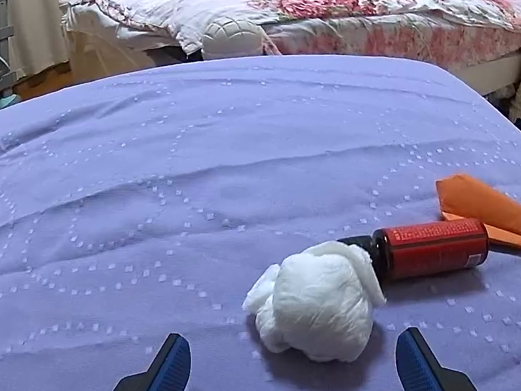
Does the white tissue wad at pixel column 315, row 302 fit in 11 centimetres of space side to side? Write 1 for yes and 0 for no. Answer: 1
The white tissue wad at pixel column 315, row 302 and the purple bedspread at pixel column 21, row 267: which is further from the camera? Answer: The purple bedspread.
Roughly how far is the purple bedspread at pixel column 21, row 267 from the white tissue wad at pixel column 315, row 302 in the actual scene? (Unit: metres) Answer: Approx. 0.158 metres.
